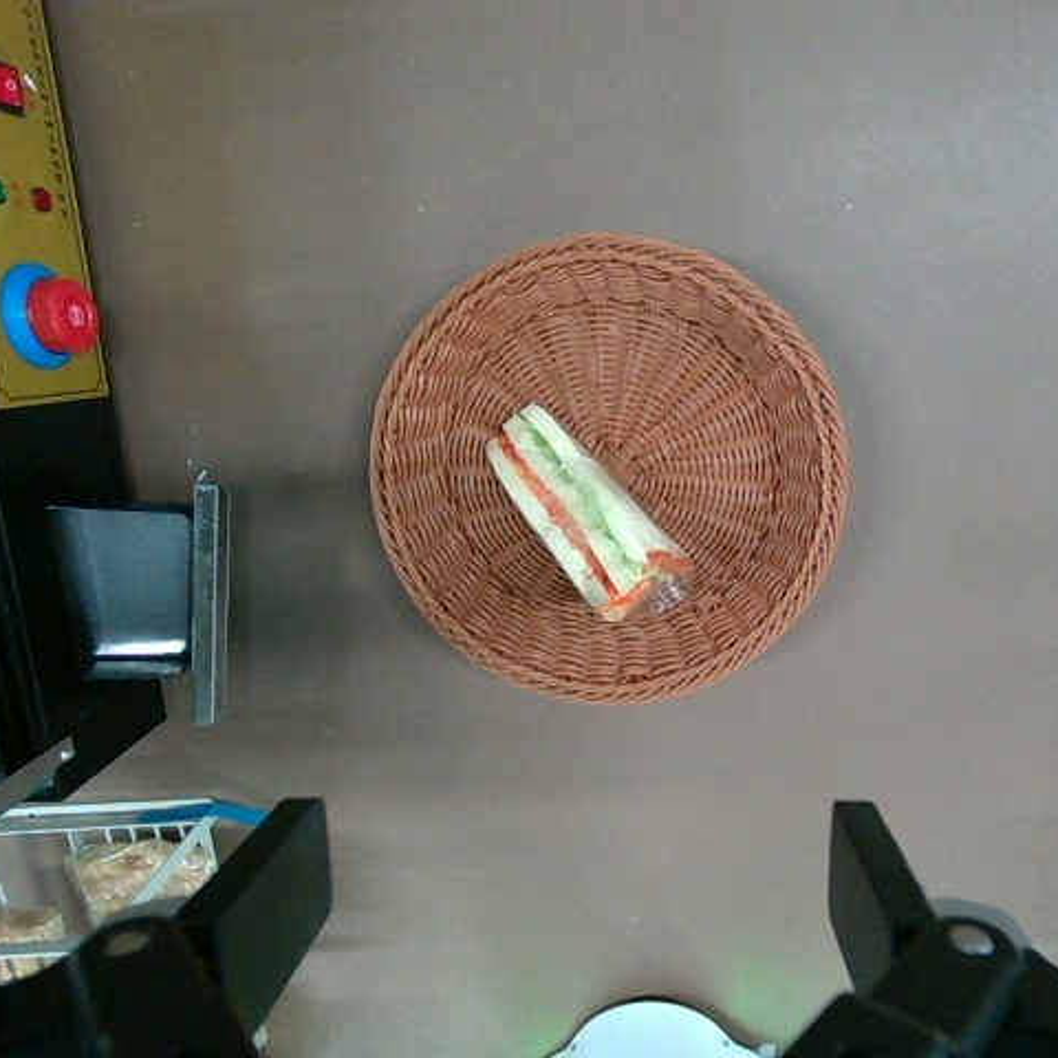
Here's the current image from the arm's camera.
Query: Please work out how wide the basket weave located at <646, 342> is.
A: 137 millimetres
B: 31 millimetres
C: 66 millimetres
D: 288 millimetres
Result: D: 288 millimetres
